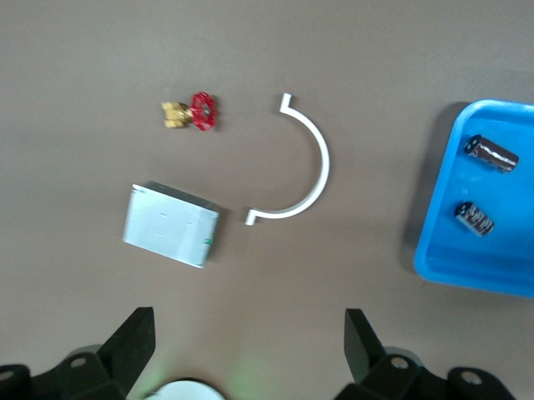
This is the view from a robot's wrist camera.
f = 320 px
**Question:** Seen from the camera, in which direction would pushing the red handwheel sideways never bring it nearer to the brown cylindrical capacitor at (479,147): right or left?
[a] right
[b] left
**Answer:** [b]

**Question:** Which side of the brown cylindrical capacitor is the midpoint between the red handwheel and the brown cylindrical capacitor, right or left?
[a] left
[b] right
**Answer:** [a]

